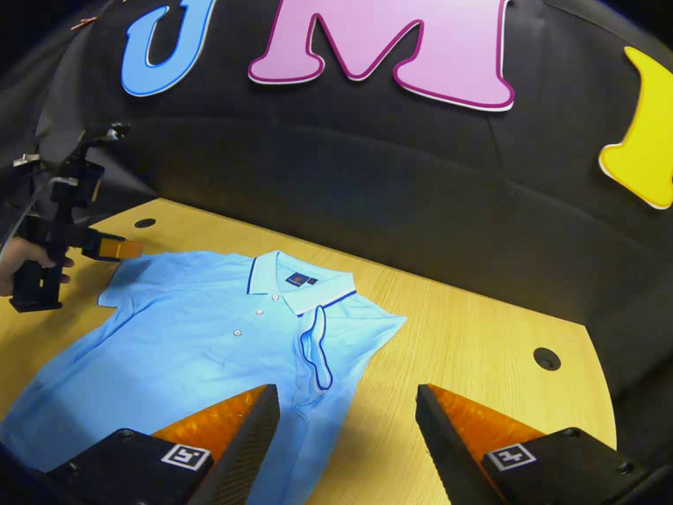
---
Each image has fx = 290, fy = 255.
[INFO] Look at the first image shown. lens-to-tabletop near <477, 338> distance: 344 millimeters
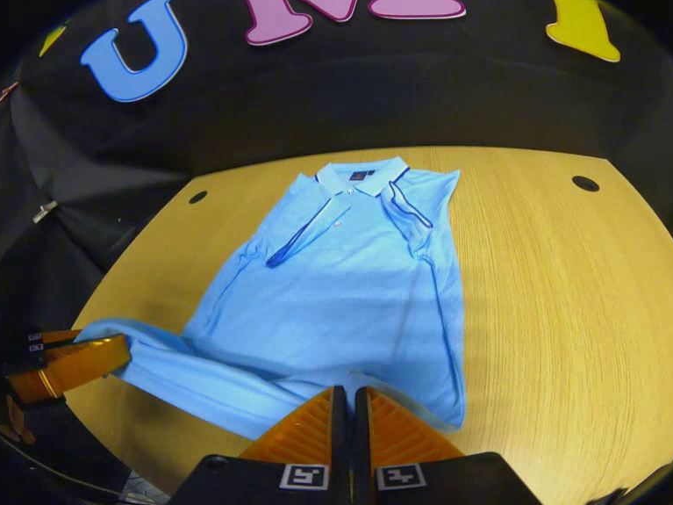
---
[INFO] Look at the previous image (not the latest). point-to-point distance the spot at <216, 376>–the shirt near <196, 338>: 72 millimeters
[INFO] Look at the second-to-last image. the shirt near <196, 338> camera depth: 289 millimeters
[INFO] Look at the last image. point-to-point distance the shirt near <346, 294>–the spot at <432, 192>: 218 millimeters
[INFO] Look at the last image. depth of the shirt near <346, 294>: 299 millimeters
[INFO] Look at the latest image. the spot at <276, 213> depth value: 437 millimeters
